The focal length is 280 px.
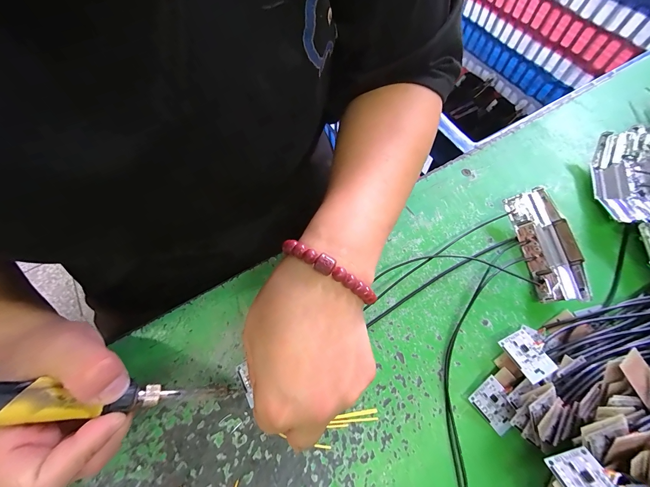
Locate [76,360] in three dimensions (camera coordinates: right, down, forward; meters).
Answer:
(-0.129, 0.061, 0.147)

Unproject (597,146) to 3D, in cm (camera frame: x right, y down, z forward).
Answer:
(27.9, -9.9, 28.9)

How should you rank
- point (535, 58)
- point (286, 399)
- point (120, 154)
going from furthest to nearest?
point (535, 58), point (120, 154), point (286, 399)

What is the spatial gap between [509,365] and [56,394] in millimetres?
284

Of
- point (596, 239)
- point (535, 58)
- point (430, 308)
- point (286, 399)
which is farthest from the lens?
point (535, 58)

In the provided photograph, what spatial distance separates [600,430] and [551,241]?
0.487 ft

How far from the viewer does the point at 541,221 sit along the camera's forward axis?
0.253 meters

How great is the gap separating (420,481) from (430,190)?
23.9 centimetres

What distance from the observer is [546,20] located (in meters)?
0.706

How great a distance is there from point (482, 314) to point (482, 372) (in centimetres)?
4.5

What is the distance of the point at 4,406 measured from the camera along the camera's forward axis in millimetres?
133

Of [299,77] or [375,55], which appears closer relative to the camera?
[299,77]

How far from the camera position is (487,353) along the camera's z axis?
22.0 centimetres

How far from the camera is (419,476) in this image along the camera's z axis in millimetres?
189

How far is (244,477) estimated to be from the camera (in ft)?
0.626

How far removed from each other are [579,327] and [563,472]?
0.113 meters

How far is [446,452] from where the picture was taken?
19.5 centimetres

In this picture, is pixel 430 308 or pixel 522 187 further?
pixel 522 187

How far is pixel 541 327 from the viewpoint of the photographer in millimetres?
225

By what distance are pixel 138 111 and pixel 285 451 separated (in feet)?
0.782

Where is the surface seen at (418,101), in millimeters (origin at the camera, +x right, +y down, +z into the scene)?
(73, -112, 221)

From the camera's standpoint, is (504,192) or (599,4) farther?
(599,4)

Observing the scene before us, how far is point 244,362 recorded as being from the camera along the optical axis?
0.220 metres
